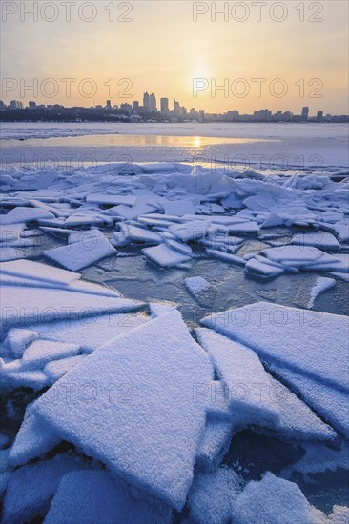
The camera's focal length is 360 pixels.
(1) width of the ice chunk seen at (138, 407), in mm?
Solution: Around 530mm across.
